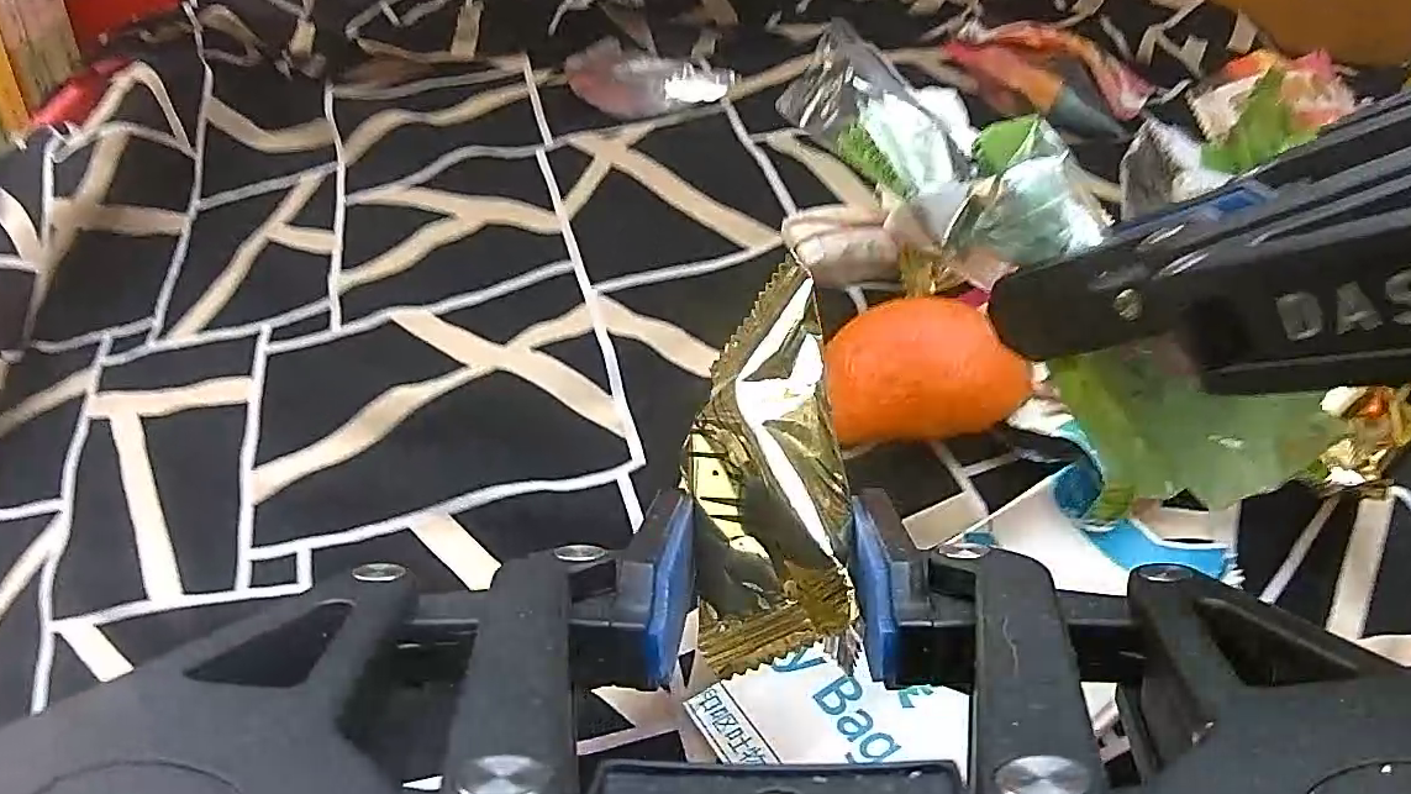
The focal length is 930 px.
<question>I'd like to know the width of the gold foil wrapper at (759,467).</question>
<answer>It's about 2.8 centimetres across.</answer>
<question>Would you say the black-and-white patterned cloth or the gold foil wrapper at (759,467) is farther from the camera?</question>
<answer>the black-and-white patterned cloth</answer>
